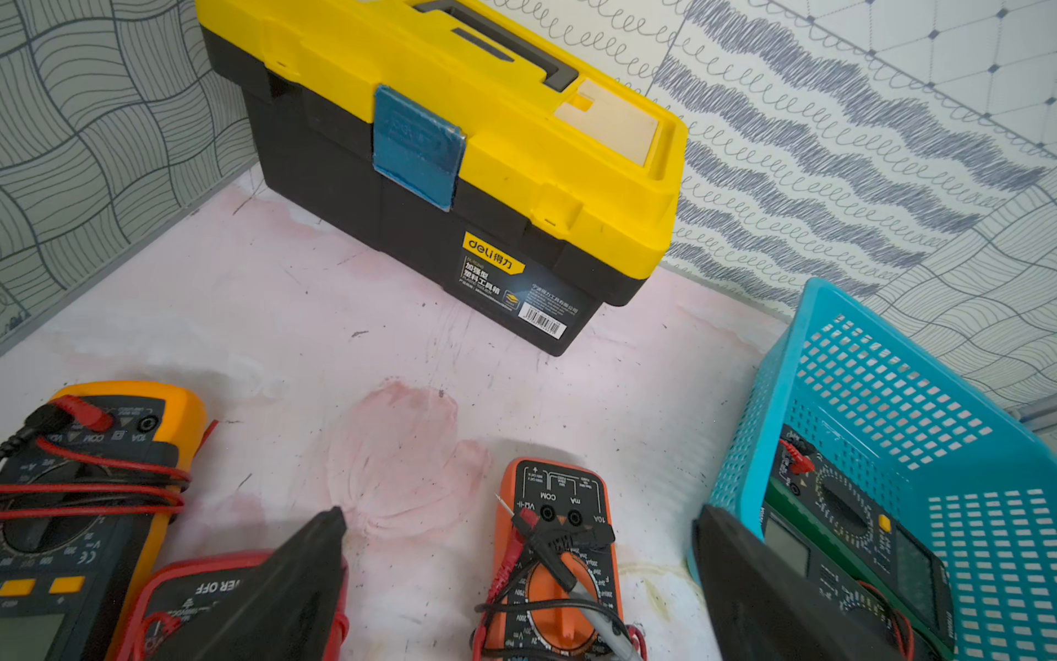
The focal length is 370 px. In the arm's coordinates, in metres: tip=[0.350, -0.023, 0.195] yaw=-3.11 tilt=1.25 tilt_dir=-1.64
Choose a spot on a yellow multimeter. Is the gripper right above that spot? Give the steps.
Yellow multimeter: pixel (97, 545)
Spot straight below the gripper: (431, 624)
Offset right in the image ≈ -0.156 m
Offset up in the image ≈ 0.016 m
Image right, in the arm's axes = (cos(yaw), sin(yaw)) = (cos(-3.11), sin(-3.11)) = (-1.000, -0.032)
Image up, in the arm's axes = (-sin(yaw), cos(yaw)) = (0.032, -1.000)
Move = offset right · image right + offset up · image up = -0.156 · (-1.000, -0.032) + 0.016 · (0.032, -1.000) = (0.157, -0.011) m
Goal = tip + move = (0.350, -0.023) + (0.157, -0.011) = (0.507, -0.034) m
Distance to move = √(0.157² + (-0.011)²) = 0.157 m
Lined up (within 0.02 m)? 0.157 ≥ 0.02, so no
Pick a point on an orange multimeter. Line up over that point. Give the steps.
Orange multimeter: pixel (559, 489)
Spot straight below the gripper: (431, 624)
Offset right in the image ≈ 0.071 m
Offset up in the image ≈ 0.067 m
Image right, in the arm's axes = (cos(yaw), sin(yaw)) = (cos(-3.11), sin(-3.11)) = (-1.000, -0.032)
Image up, in the arm's axes = (-sin(yaw), cos(yaw)) = (0.032, -1.000)
Move = offset right · image right + offset up · image up = 0.071 · (-1.000, -0.032) + 0.067 · (0.032, -1.000) = (-0.069, -0.069) m
Goal = tip + move = (0.350, -0.023) + (-0.069, -0.069) = (0.281, -0.092) m
Distance to move = √((-0.069)² + (-0.069)²) = 0.098 m
Lined up before moving (within 0.02 m)? 0.098 ≥ 0.02, so no
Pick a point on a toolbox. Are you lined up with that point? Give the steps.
Toolbox: pixel (449, 139)
Spot straight below the gripper: (431, 624)
Offset right in the image ≈ -0.045 m (as if seen from straight overhead; perspective puts the point's pixel right of the landing spot)
Offset up in the image ≈ 0.213 m
Image right, in the arm's axes = (cos(yaw), sin(yaw)) = (cos(-3.11), sin(-3.11)) = (-1.000, -0.032)
Image up, in the arm's axes = (-sin(yaw), cos(yaw)) = (0.032, -1.000)
Move = offset right · image right + offset up · image up = -0.045 · (-1.000, -0.032) + 0.213 · (0.032, -1.000) = (0.052, -0.212) m
Goal = tip + move = (0.350, -0.023) + (0.052, -0.212) = (0.402, -0.235) m
Distance to move = √(0.052² + (-0.212)²) = 0.218 m
Lined up (within 0.02 m)? 0.218 ≥ 0.02, so no
